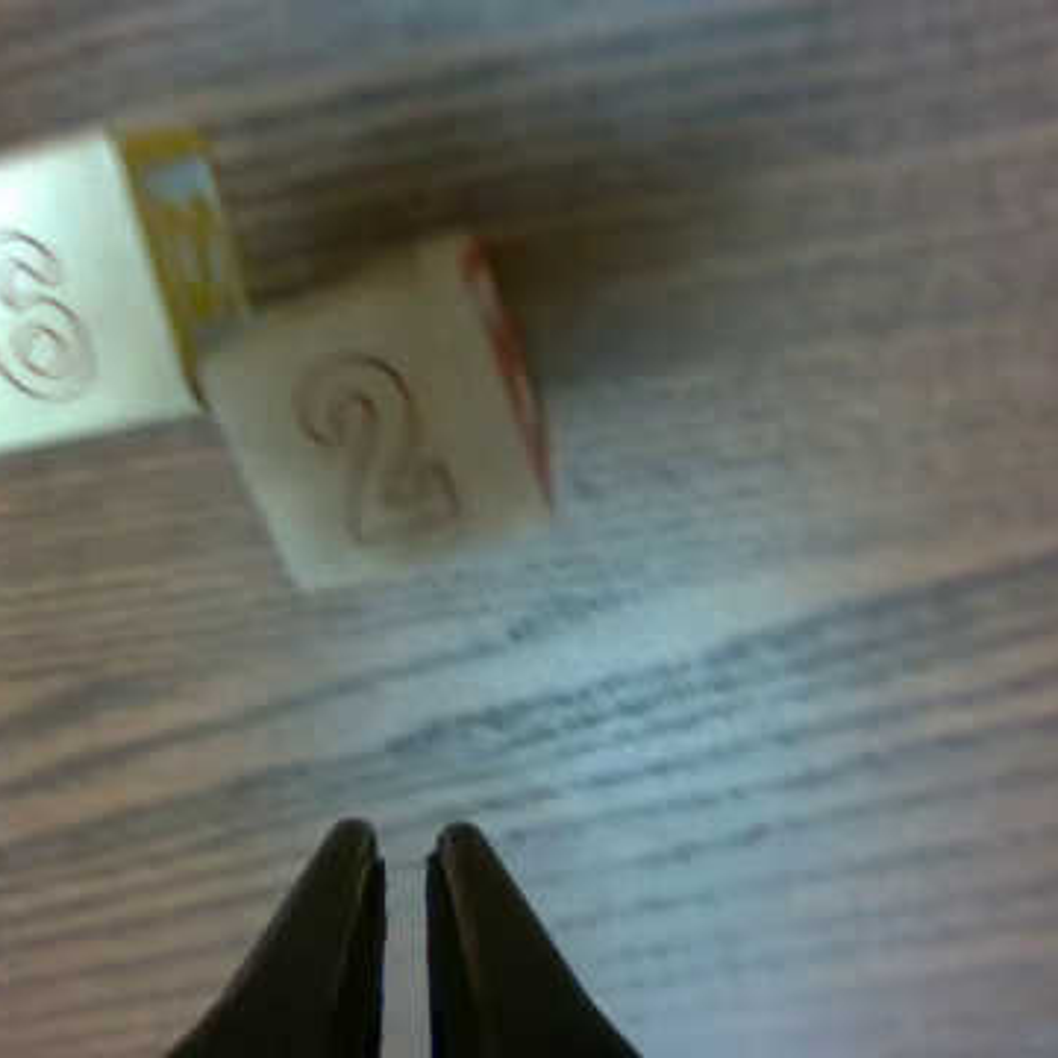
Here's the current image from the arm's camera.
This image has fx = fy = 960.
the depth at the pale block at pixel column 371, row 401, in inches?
3.9
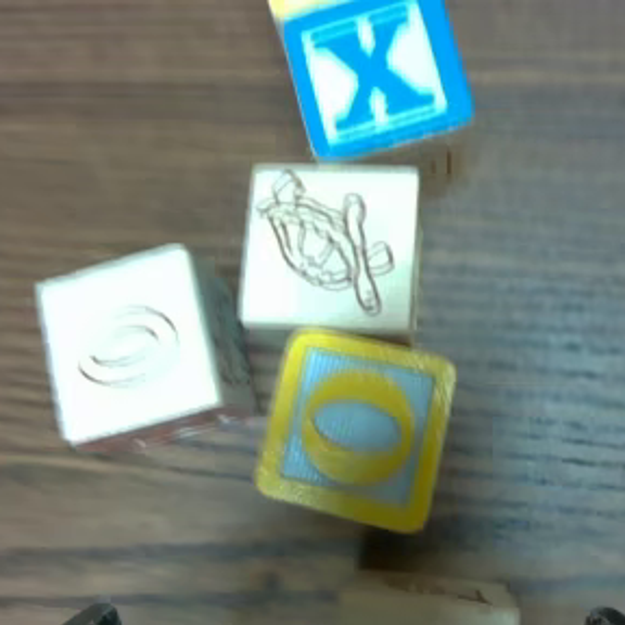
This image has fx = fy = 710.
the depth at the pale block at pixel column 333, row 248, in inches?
4.9
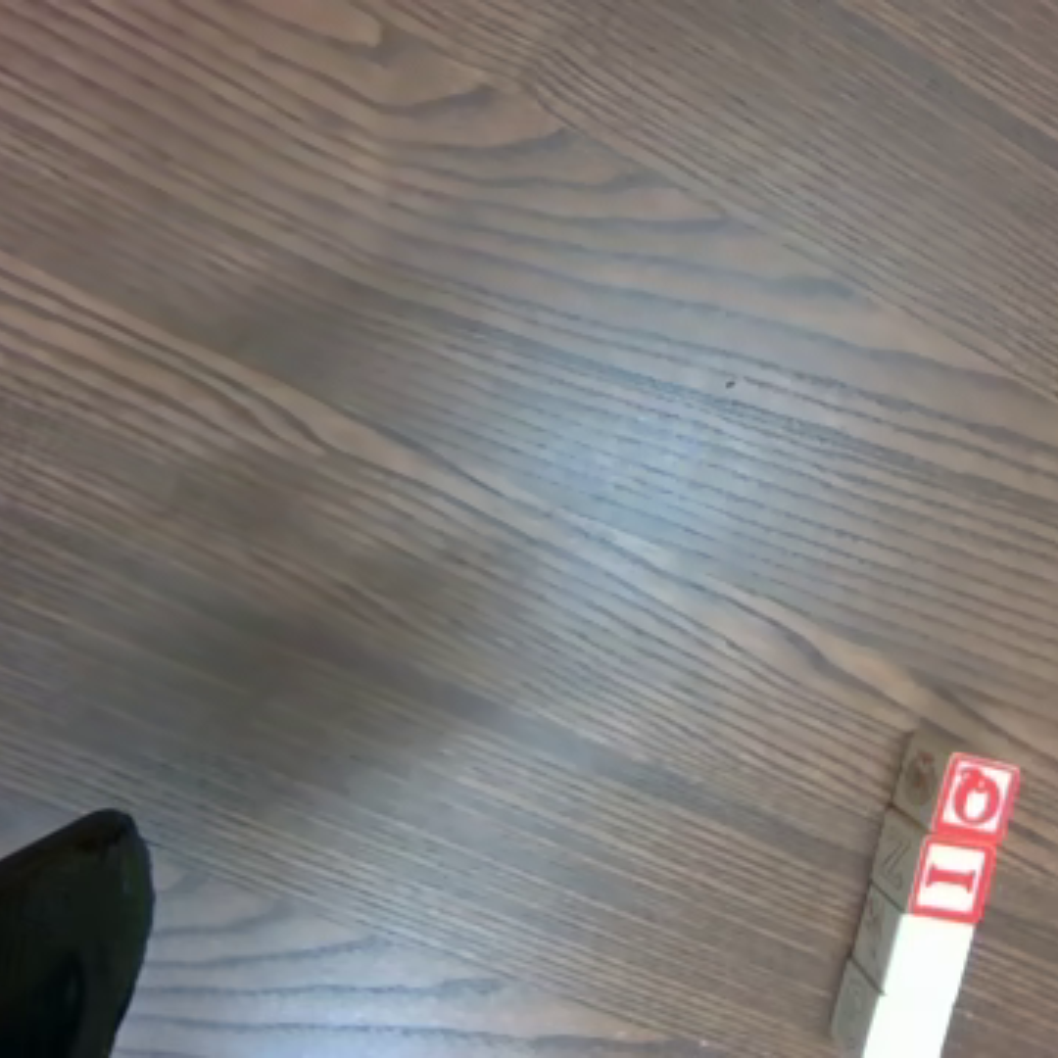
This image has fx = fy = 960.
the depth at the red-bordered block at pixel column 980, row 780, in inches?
13.6
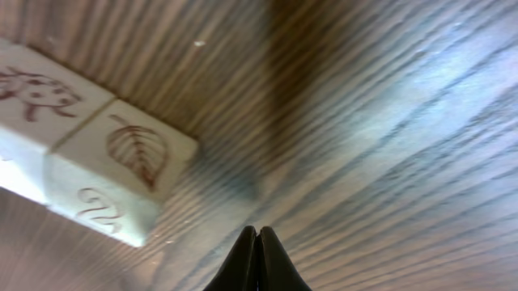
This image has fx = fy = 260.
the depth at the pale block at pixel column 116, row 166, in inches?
2.8
